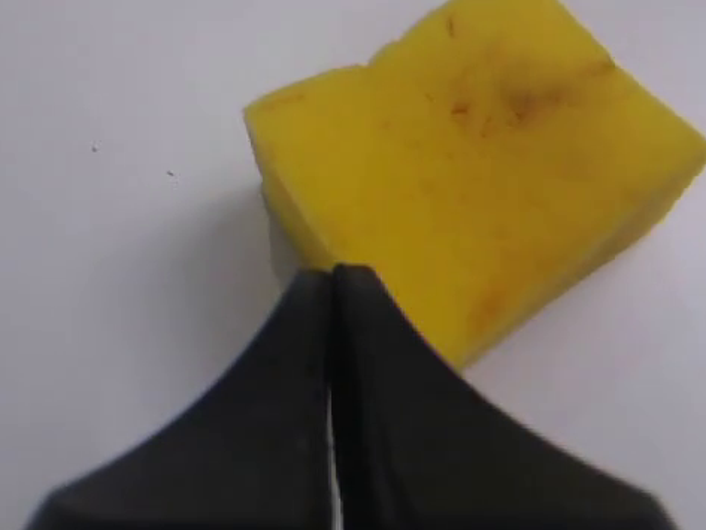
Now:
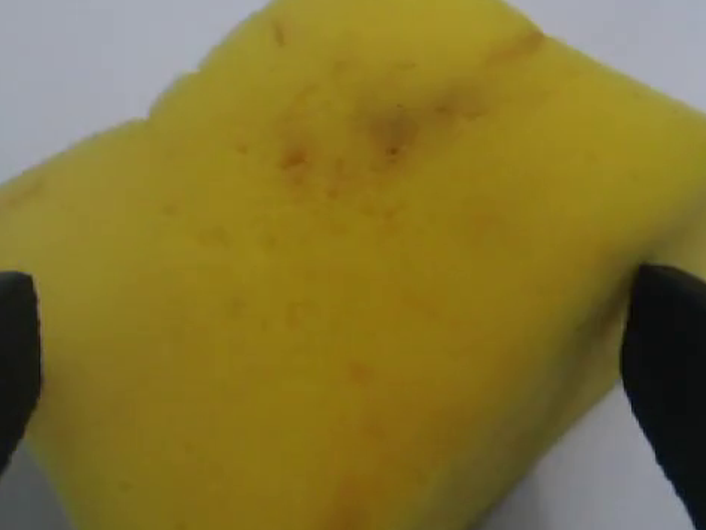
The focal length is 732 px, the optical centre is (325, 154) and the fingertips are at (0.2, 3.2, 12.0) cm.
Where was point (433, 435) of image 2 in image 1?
[537, 266]
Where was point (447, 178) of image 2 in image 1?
[552, 138]
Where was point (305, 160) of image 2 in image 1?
[467, 111]
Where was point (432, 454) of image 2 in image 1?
[535, 274]
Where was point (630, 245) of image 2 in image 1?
[645, 193]
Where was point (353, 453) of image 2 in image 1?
[495, 269]
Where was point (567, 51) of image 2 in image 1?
[627, 77]
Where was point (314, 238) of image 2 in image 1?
[472, 157]
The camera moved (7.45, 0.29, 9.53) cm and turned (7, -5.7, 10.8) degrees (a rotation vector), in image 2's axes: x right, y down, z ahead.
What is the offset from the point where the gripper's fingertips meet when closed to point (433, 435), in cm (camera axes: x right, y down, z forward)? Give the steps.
In image 1: (537, 266)
Lens distortion: small
Corrected for the turn = (537, 266) rotated by (-7, 5.7, -10.8) degrees = (652, 313)
Disparity in x = 652 - 433 = 219 px
Pixels from centre = 652 - 325 = 327 px
Depth = (focal length * move right - pixels from centre * move ahead) / disparity = (732 * 7.45 - 327 * 9.53) / 219 = (5453.4 - 3116.31) / 219 = 2337.09 / 219 = 10.7 cm
Right of the camera = (x - centre x) * depth / focal length = (433 - 325) * 10.7 / 732 = 1.6 cm
Down from the camera = (y - centre y) * depth / focal length = (435 - 154) * 10.7 / 732 = 4.1 cm
From the fingertips = (right, down, depth) - fingertips = (1.6, 4.1, 10.7) - (0.2, 3.2, 12.0) = (1.4, 0.9, -1.3) cm
If I closed now, would that point be between the fingertips? yes
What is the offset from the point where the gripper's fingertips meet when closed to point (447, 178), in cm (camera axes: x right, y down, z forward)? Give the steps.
In image 1: (552, 138)
Lens distortion: small
Corrected for the turn = (552, 138) rotated by (-7, 5.7, -10.8) degrees = (636, 177)
Disparity in x = 636 - 447 = 189 px
Pixels from centre = 636 - 325 = 311 px
Depth = (focal length * move right - pixels from centre * move ahead) / disparity = (732 * 7.45 - 311 * 9.53) / 189 = (5453.4 - 2963.83) / 189 = 2489.57 / 189 = 13.2 cm
Right of the camera = (x - centre x) * depth / focal length = (447 - 325) * 13.2 / 732 = 2.2 cm
Down from the camera = (y - centre y) * depth / focal length = (178 - 154) * 13.2 / 732 = 0.4 cm
From the fingertips = (right, down, depth) - fingertips = (2.2, 0.4, 13.2) - (0.2, 3.2, 12.0) = (2.0, -2.8, 1.2) cm
If I closed now, would that point be between the fingertips? no
